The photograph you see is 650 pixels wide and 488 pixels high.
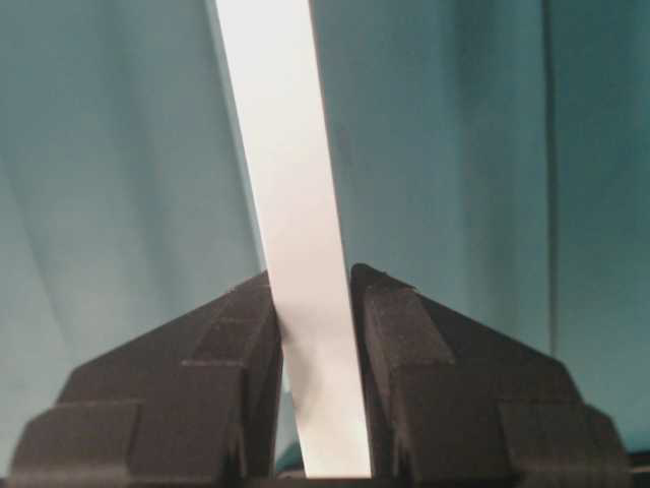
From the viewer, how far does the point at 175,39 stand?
0.370 metres

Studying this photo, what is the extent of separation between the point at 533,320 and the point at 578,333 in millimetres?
30

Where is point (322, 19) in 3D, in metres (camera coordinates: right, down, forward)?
(0.001, -0.127, 0.360)

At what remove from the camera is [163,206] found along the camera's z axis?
406 millimetres

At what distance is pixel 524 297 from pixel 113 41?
29.4cm

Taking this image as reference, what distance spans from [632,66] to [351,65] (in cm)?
15.2

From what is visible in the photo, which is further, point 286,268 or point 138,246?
point 138,246

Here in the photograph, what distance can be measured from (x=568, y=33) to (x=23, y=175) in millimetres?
320

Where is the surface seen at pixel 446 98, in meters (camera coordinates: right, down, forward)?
(0.072, -0.089, 0.379)

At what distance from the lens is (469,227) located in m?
0.410

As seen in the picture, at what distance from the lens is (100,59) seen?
37.1 centimetres

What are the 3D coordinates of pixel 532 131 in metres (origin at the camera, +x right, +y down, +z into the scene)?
(0.122, -0.070, 0.381)

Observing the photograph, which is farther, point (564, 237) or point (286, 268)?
point (564, 237)

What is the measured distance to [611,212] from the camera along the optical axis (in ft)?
1.298

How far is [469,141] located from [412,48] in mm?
64

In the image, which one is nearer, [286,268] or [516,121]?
[286,268]

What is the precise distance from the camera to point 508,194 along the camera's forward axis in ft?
1.318

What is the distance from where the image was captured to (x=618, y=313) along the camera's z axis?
426 millimetres

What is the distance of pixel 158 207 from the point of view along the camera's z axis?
406mm

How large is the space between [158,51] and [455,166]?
7.24 inches

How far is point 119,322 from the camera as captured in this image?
0.434 metres
